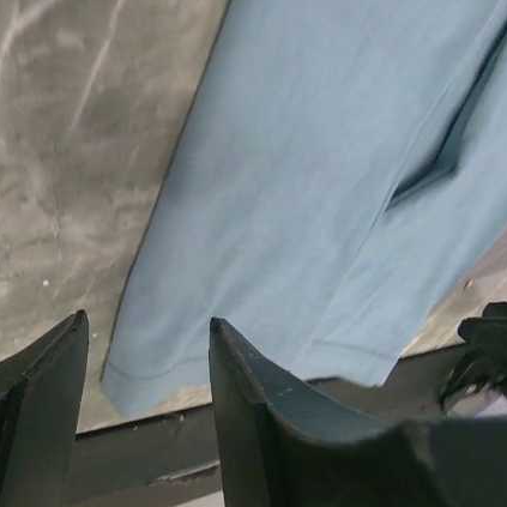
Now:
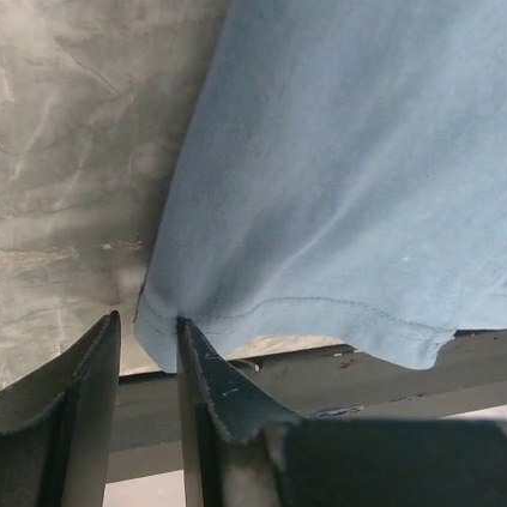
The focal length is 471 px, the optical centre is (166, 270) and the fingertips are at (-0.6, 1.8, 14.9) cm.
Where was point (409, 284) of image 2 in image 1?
[260, 345]
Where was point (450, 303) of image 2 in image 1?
[284, 357]
